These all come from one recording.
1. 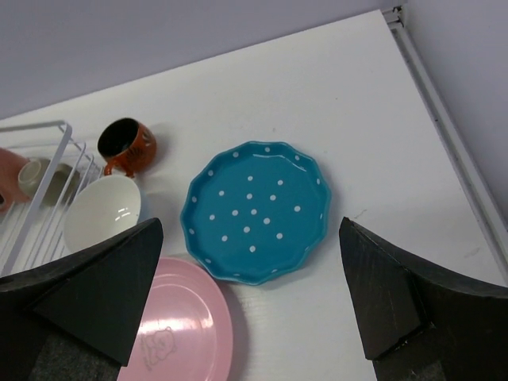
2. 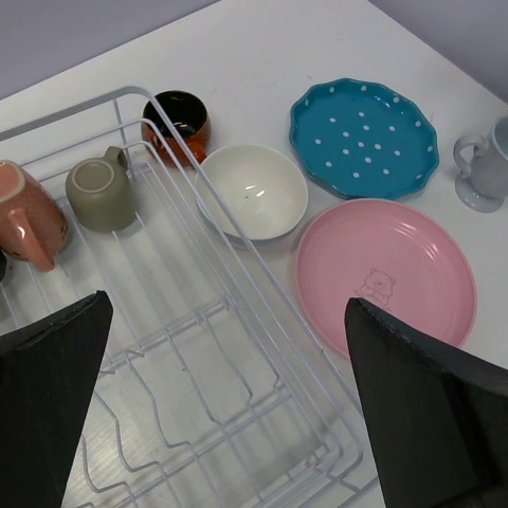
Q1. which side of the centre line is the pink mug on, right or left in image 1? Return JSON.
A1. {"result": "left"}

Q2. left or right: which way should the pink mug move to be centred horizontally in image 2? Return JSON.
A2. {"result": "right"}

